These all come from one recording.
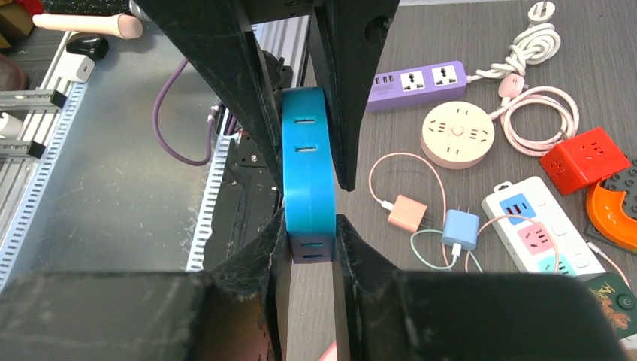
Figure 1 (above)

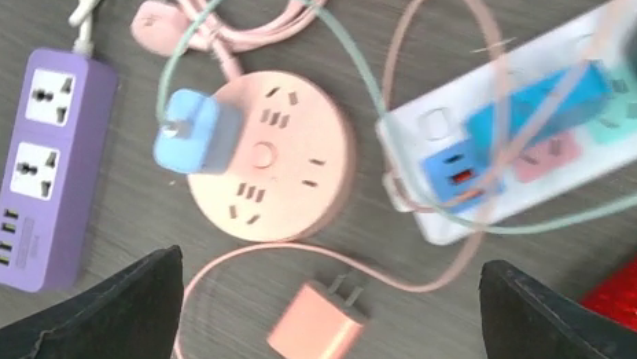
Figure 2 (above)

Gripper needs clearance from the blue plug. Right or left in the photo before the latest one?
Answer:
left
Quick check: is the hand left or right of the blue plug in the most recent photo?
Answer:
right
